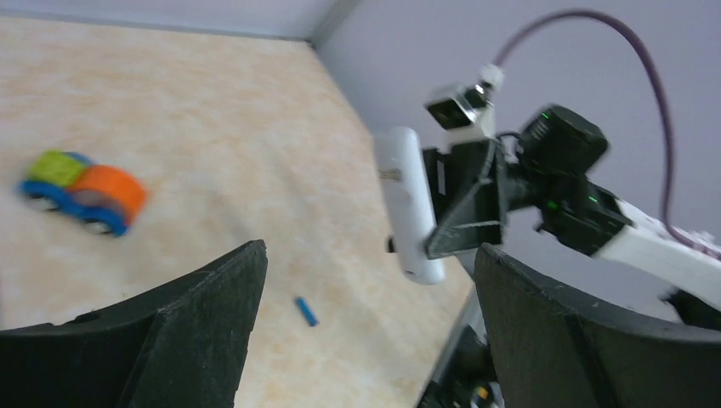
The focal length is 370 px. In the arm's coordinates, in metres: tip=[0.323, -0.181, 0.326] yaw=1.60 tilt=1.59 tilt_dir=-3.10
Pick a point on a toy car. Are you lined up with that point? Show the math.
Toy car: at (70, 186)
Going straight down, the gripper lands at: (145, 403)
Offset right in the picture ≈ -0.139 m
Offset up in the picture ≈ 0.157 m
Picture right, in the arm's axes = (cos(yaw), sin(yaw)) = (cos(1.60), sin(1.60)) = (-0.029, 1.000)
Picture up, in the arm's axes = (-sin(yaw), cos(yaw)) = (-1.000, -0.029)
Move = offset right * picture right + offset up * picture up = -0.139 * (-0.029, 1.000) + 0.157 * (-1.000, -0.029) = (-0.153, -0.144) m
New position = tip + move = (0.323, -0.181) + (-0.153, -0.144) = (0.170, -0.325) m
Distance to move = sqrt((-0.153)^2 + (-0.144)^2) = 0.210 m
Lined up (within 0.02 m)? 0.210 >= 0.02, so no
